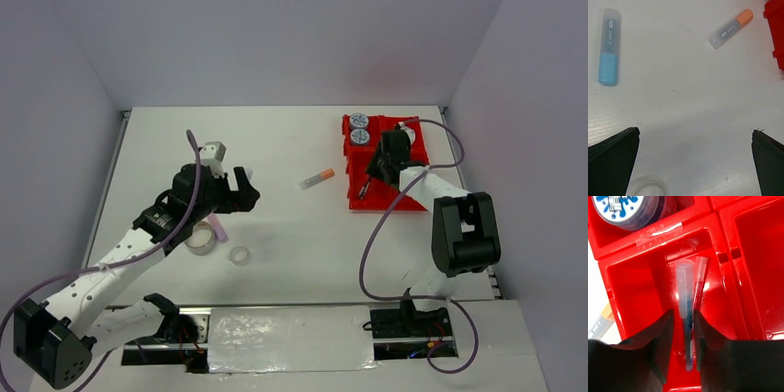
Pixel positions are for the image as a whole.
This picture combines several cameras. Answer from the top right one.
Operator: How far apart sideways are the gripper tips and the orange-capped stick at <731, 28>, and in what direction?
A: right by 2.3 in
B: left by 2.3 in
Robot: A
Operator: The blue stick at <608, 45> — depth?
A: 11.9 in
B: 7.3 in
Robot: A
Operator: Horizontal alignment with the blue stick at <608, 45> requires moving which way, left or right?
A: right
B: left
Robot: B
